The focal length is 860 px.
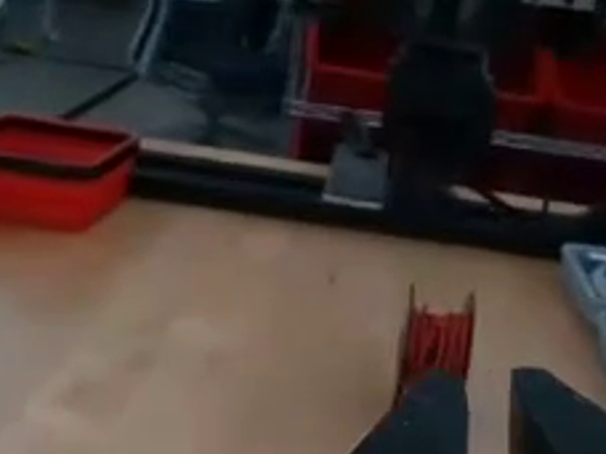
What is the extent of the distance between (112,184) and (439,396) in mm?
600

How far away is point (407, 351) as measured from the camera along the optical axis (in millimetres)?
443

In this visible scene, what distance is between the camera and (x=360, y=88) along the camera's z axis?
1.953 meters

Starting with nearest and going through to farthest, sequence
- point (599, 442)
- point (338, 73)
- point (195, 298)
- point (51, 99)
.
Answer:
point (599, 442) < point (195, 298) < point (338, 73) < point (51, 99)

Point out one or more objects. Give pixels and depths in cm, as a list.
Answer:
- red strip [437,338]: 43.4 cm

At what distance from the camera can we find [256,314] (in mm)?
550

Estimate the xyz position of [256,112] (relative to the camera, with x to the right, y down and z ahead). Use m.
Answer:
(-0.169, -0.444, 3.439)

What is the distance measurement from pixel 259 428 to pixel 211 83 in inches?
113.52

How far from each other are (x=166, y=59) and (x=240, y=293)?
2838 millimetres

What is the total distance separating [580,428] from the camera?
3.23 inches

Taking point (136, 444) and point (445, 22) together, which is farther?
point (445, 22)

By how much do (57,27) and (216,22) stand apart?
208.7cm

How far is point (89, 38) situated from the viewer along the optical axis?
510.4 centimetres

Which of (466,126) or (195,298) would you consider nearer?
(195,298)

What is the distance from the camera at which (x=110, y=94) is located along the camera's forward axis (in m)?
4.121

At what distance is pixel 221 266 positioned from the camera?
0.613m

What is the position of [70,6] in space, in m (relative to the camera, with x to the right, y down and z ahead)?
(-1.308, -1.259, 5.168)

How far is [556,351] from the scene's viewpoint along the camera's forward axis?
542 millimetres
